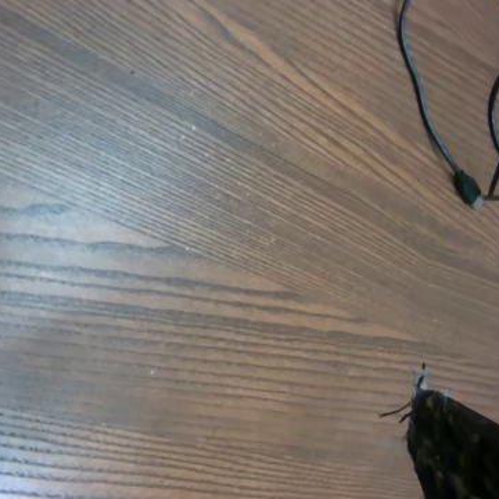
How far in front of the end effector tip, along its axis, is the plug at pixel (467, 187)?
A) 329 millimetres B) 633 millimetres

A

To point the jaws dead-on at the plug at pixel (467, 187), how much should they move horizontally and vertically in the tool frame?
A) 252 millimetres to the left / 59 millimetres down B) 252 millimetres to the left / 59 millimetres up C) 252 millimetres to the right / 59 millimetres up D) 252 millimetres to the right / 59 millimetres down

D

